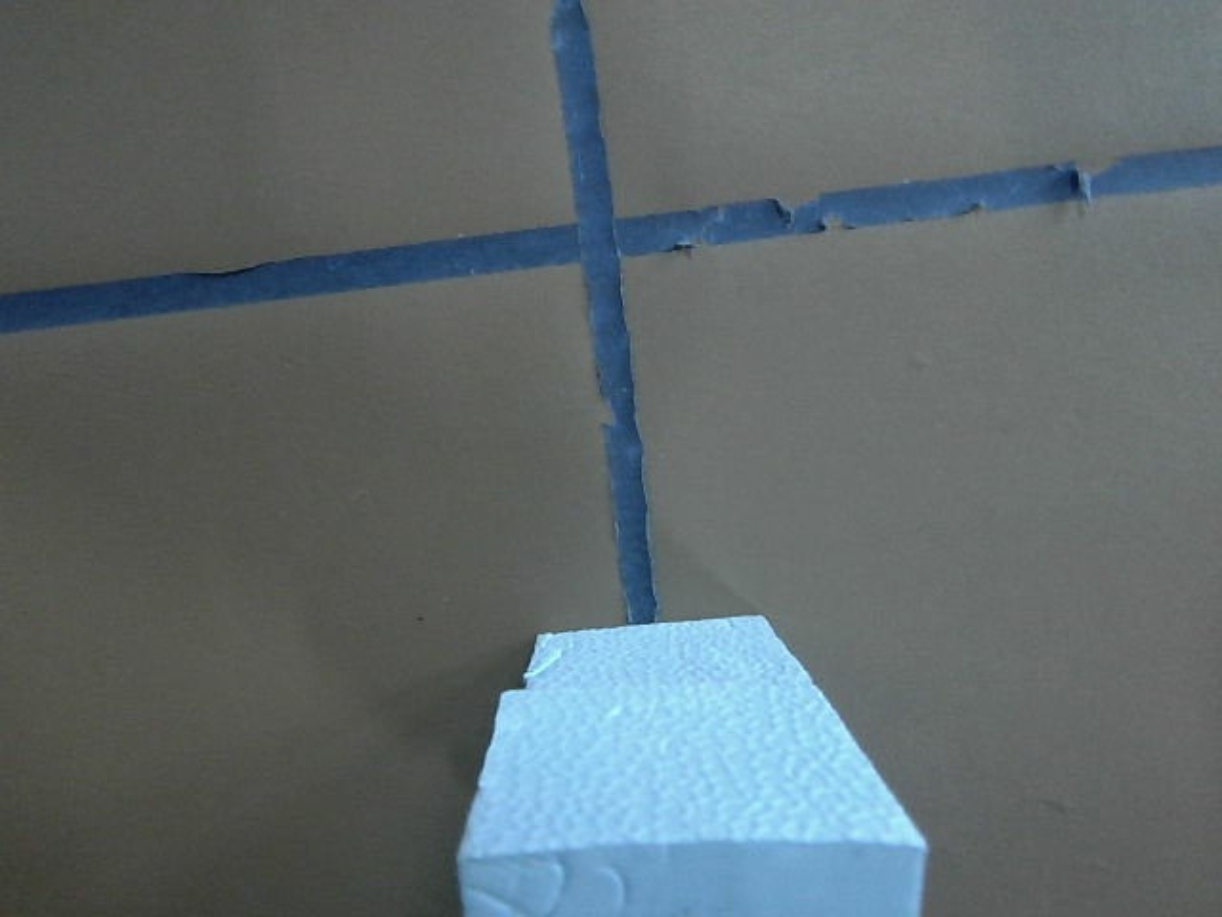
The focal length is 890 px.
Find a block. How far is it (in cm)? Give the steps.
Position in the image: (659, 782)
Opposite edges: (484, 767), (871, 767)
Span in pixels = 871 − 484 = 387 px
True span ≈ 6.0 cm
Depth = focal length × true span / span in pixels = 890 × 6.0 / 387 = 13.8 cm
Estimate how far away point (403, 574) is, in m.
0.235
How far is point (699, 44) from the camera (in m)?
0.227
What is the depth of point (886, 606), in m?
0.238
